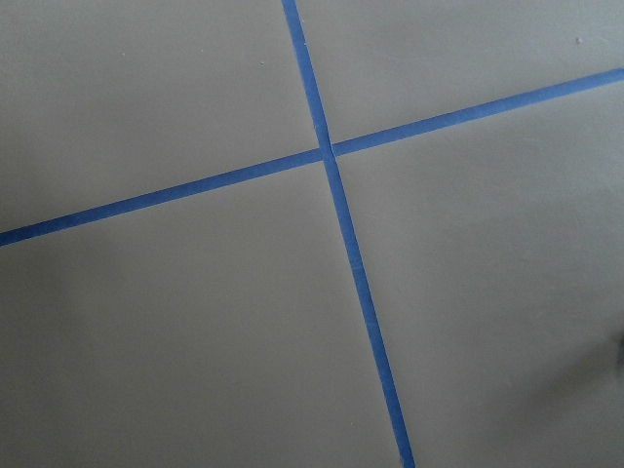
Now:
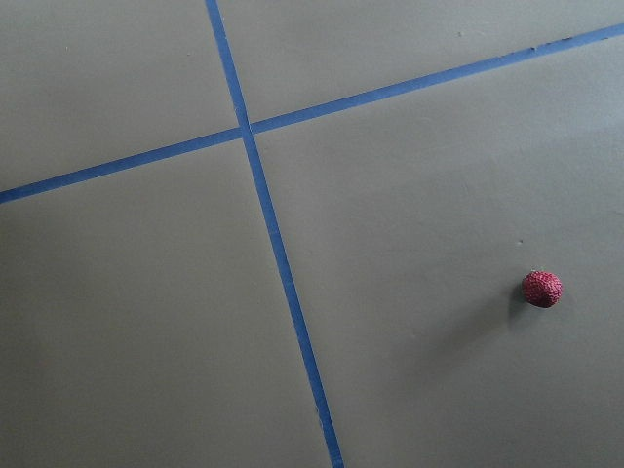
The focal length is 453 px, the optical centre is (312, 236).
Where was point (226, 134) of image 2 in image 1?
[305, 155]
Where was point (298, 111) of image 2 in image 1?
[387, 130]
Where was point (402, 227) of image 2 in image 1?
[502, 264]
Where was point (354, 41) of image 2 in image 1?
[454, 48]
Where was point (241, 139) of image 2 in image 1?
[321, 162]
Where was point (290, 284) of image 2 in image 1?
[374, 325]
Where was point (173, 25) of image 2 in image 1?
[244, 28]
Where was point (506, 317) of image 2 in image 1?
[614, 365]
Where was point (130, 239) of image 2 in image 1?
[198, 272]
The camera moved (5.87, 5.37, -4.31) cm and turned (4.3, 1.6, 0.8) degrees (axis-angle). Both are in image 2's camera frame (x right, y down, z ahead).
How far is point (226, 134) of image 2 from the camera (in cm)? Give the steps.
Match in image 1: (305, 155)
Lens distortion: small
Corrected for the turn = (305, 155) rotated by (-4.3, -1.6, -0.8) degrees = (292, 190)
Shift in x = 292 - 226 = 66 px
Pixels from centre = 292 - 312 = -20 px
Depth = (focal length * move right - pixels from centre * move ahead) / shift = (453 * 5.87 - (-20) * (-4.31)) / 66 = (2659.11 - 86.2) / 66 = 2572.91 / 66 = 39.0 cm
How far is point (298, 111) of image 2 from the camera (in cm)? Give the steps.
Match in image 1: (387, 130)
Lens distortion: small
Corrected for the turn = (387, 130) rotated by (-4.3, -1.6, -0.8) degrees = (372, 165)
Shift in x = 372 - 298 = 74 px
Pixels from centre = 372 - 312 = 60 px
Depth = (focal length * move right - pixels from centre * move ahead) / shift = (453 * 5.87 - 60 * (-4.31)) / 74 = (2659.11 - (-258.6)) / 74 = 2917.71 / 74 = 39.4 cm
